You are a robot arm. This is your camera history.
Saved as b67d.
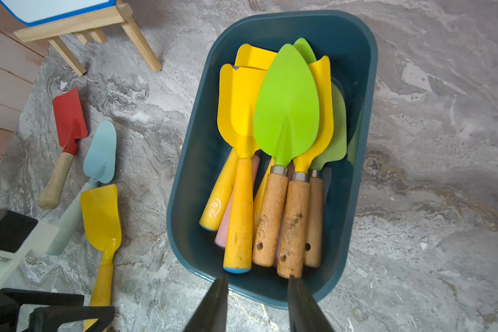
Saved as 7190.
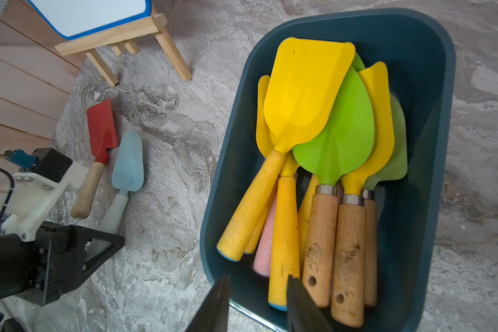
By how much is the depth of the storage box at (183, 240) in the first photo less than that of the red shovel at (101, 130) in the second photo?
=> 16.2 cm
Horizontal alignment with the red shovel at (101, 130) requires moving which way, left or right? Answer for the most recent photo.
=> left
